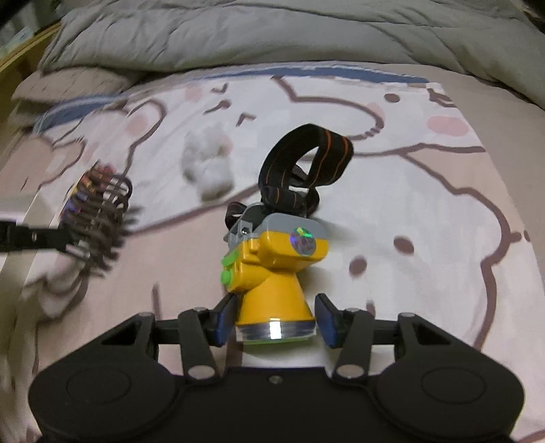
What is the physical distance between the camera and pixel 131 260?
0.695 feet

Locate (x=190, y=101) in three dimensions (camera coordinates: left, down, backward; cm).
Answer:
(12.9, -20.1, -32.2)

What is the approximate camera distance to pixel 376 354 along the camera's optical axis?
0.490 feet

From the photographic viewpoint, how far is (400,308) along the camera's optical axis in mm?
169

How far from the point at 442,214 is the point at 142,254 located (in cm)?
28.8

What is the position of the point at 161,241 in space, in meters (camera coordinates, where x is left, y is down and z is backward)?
(0.108, 0.005, -0.221)

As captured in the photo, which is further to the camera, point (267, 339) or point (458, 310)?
point (458, 310)

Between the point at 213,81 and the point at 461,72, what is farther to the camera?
the point at 461,72

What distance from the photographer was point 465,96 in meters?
0.354

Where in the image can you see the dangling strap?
[307, 153]

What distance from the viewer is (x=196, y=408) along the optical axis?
4.3 cm

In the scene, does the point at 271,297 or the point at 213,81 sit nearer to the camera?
the point at 271,297

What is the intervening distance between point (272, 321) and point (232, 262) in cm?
3.6

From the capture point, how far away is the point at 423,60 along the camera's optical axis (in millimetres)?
414

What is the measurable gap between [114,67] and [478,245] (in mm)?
799

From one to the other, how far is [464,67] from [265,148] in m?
0.602

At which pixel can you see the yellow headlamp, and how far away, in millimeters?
(273, 269), 128 millimeters

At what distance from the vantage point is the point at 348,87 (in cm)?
32.1

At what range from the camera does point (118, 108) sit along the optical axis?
35.7 centimetres
